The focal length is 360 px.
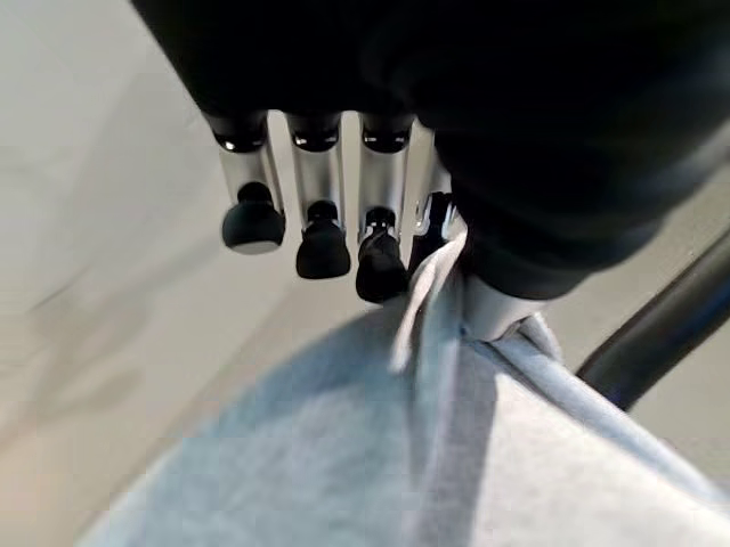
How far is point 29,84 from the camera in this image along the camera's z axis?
233mm

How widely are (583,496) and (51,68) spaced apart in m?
0.368

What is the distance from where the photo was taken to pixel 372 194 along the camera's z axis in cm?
12.9

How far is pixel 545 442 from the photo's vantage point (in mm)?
94

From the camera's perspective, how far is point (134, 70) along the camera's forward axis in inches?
11.06

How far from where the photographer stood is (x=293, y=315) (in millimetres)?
640

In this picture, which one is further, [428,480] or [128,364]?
[128,364]

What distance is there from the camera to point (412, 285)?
0.361 feet

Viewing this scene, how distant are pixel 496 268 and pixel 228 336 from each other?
0.507 meters

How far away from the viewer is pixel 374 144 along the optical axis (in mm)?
113

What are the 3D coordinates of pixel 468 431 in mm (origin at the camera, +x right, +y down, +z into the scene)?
(26, 37, 96)

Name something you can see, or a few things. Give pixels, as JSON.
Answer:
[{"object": "cloth", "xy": [378, 455]}]

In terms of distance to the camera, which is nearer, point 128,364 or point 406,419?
point 406,419

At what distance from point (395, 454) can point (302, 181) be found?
0.092 meters

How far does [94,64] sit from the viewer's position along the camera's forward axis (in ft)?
0.845

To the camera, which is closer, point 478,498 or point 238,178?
point 478,498

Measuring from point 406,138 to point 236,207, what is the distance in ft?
0.195

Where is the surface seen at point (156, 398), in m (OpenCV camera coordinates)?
(-0.275, 0.133, 0.457)
